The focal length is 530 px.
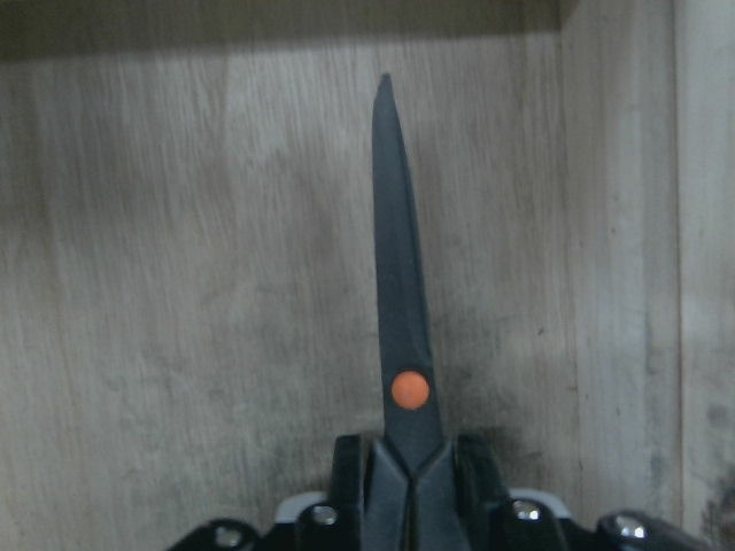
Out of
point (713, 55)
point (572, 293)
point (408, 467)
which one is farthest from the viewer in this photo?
point (572, 293)

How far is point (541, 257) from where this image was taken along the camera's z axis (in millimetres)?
167

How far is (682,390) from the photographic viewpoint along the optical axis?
0.137 metres

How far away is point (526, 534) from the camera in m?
0.105

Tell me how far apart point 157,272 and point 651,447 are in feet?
0.473

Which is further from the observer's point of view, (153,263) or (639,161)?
(153,263)

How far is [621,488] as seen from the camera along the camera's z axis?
0.155 meters

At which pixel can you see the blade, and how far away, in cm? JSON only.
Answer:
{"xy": [396, 277], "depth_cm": 14.3}

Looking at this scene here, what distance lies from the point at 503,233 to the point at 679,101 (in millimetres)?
57

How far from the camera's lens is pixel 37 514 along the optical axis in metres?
0.160

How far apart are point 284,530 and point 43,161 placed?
0.118 metres

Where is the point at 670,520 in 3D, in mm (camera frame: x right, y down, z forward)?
(81, 66, 143)

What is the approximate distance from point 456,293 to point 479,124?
2.02 inches

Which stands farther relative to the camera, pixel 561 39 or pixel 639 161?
pixel 561 39

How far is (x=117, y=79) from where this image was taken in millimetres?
147

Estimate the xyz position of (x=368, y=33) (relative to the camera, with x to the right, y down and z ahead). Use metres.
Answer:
(0.000, -0.070, 0.152)

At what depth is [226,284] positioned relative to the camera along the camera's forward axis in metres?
0.157

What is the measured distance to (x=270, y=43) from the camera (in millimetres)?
150
